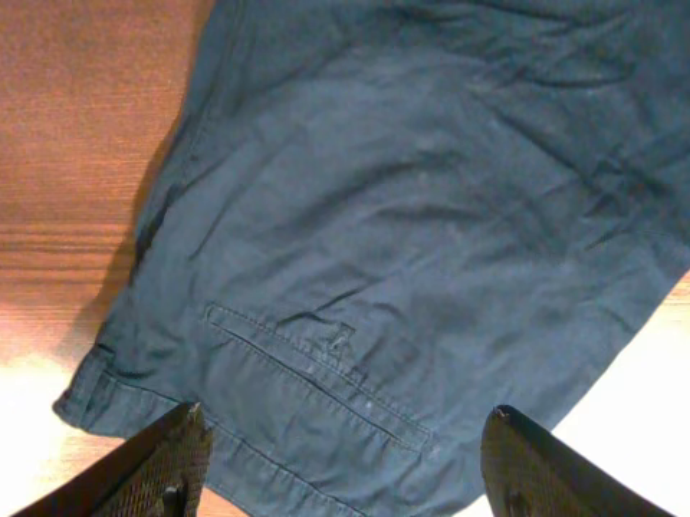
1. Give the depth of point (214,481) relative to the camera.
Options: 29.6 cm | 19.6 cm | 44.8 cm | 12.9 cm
29.6 cm
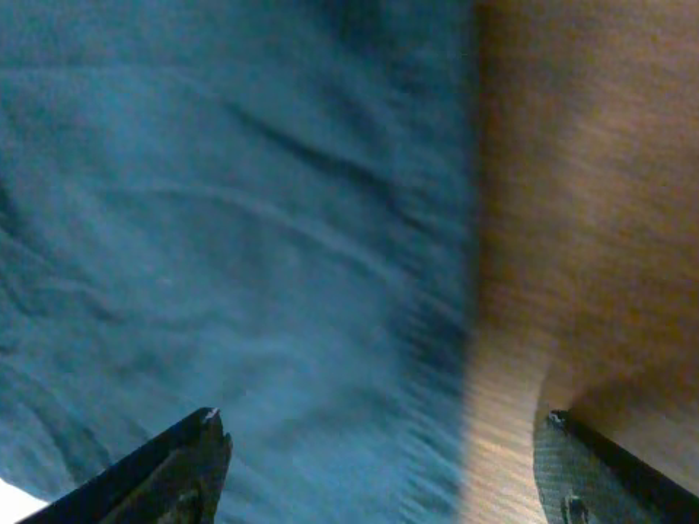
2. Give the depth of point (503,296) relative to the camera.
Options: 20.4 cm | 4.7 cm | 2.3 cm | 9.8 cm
9.8 cm
